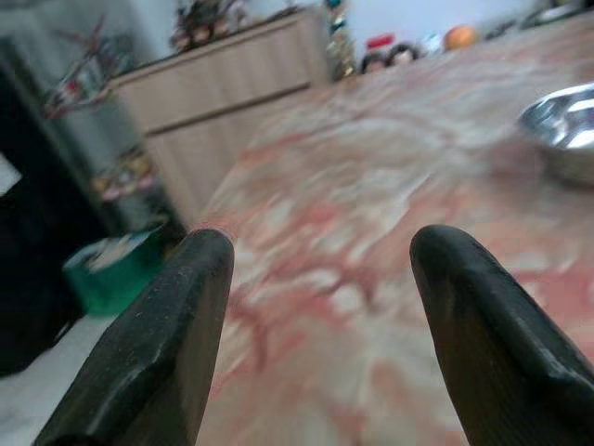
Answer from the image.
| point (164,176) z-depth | 121.1 cm |
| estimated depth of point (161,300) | 6.7 cm |
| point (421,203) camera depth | 33.8 cm |
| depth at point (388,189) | 38.1 cm |
